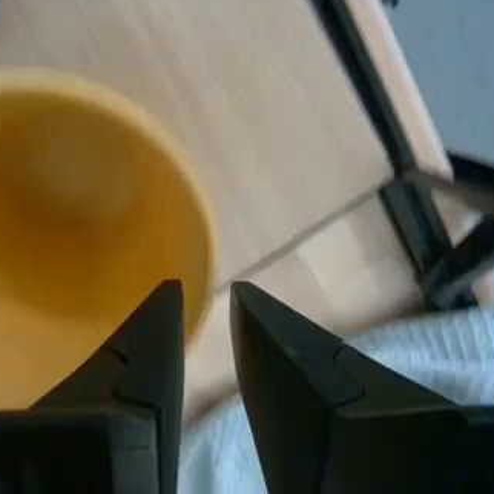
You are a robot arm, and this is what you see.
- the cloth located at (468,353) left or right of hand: Right.
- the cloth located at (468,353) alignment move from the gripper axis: 15.3 cm to the right / 11.1 cm down.
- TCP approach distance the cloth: 13.5 cm.
